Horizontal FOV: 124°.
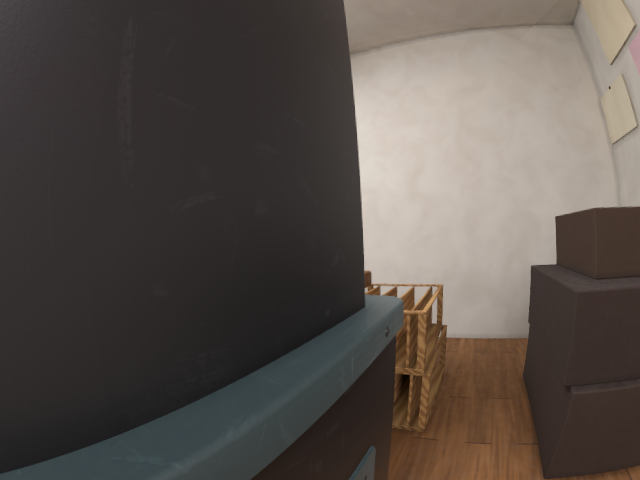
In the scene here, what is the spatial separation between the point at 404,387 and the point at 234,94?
1919 mm

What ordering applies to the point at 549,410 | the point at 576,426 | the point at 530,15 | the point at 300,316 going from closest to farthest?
the point at 300,316, the point at 576,426, the point at 549,410, the point at 530,15

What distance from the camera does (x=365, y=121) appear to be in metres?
2.870

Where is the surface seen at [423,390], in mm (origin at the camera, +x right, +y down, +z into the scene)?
(481, 699, 1192)

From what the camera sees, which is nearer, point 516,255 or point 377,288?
point 377,288

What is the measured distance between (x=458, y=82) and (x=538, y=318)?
228.4 centimetres

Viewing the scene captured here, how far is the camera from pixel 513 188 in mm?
2195

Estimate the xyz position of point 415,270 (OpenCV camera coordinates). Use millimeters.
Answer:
(897, 287, 2667)

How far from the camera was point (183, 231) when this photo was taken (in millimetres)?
61

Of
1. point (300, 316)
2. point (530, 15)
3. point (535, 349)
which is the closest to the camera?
point (300, 316)

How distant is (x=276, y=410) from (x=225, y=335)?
2.3cm

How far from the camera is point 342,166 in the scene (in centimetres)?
13.7

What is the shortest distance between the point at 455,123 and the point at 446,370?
214.2 cm

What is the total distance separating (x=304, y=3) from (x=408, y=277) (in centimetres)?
276.5

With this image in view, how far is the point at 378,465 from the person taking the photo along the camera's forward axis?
0.448 feet

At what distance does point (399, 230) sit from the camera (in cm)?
273.7

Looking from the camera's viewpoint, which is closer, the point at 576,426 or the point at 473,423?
the point at 576,426

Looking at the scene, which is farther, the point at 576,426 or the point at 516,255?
the point at 516,255

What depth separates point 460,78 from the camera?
2.359m

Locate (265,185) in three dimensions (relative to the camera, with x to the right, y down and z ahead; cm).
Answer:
(-1.7, -1.7, 8.7)

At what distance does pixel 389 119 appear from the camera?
274.4 centimetres

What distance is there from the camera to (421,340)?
1199 mm

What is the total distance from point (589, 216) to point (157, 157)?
136.2cm
